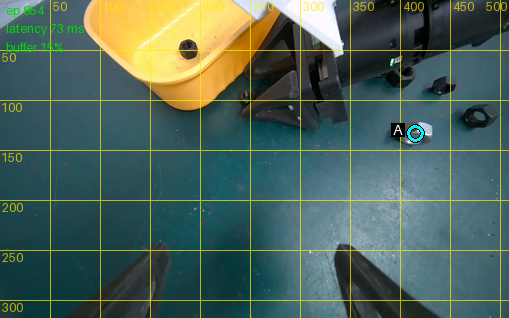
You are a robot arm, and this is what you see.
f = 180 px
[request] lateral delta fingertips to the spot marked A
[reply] Right: 16.1 centimetres.
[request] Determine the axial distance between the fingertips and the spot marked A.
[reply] 10.2 centimetres.
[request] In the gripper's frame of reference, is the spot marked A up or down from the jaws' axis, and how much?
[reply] Up: 2.6 centimetres.
